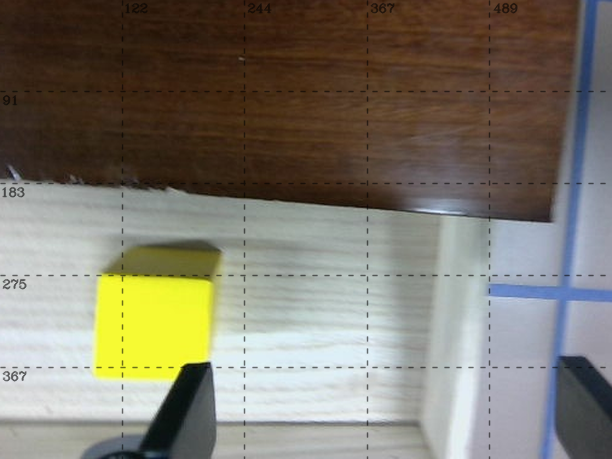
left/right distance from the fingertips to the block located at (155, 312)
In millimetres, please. 97 left
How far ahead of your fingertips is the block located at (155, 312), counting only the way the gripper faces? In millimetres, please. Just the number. 98
